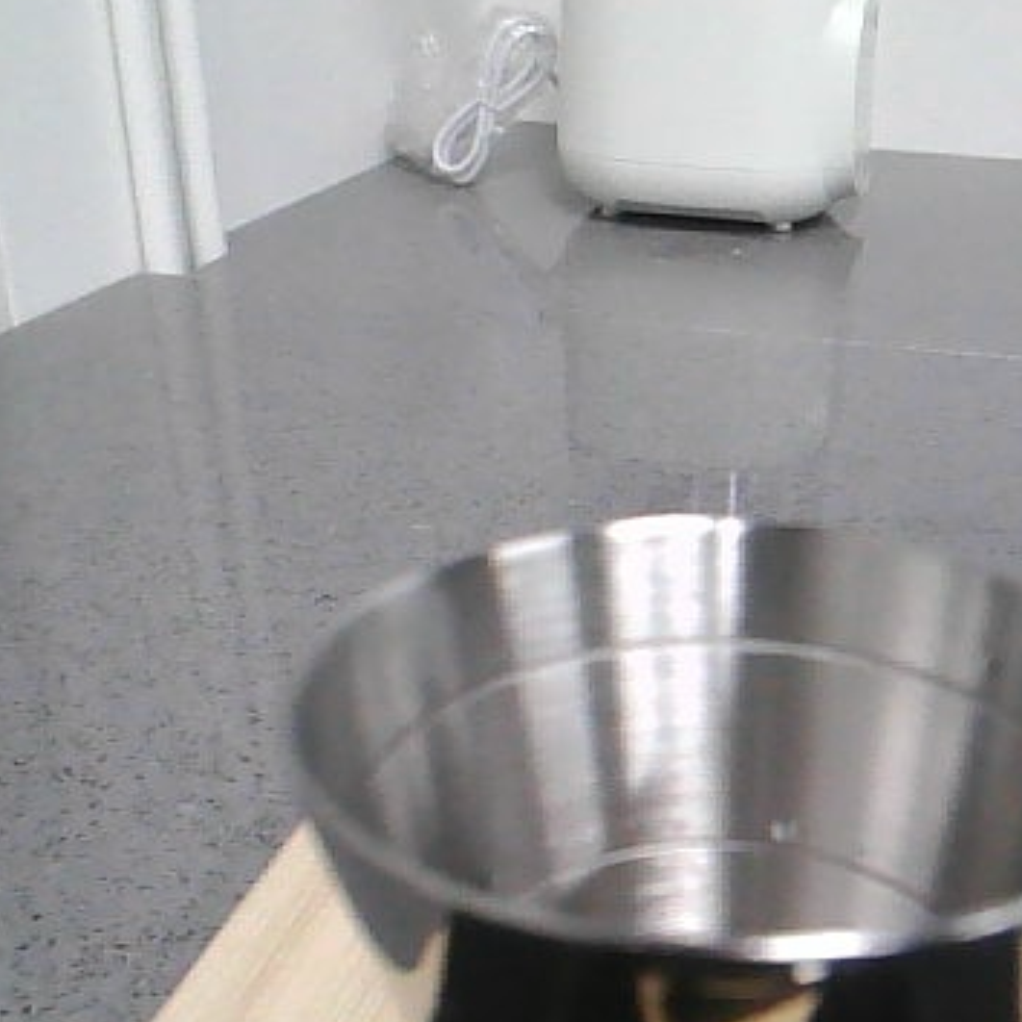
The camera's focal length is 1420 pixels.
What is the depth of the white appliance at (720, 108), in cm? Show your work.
Real span ≈ 20.3 cm
Opposite edges: (561, 108), (870, 108)
Span in pixels = 870 - 561 = 309 px
Depth = focal length × real span / span in pixels = 1420 × 20.3 / 309 = 93.3 cm
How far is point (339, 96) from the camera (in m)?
0.989
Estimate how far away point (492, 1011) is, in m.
0.061
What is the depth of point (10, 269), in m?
0.689
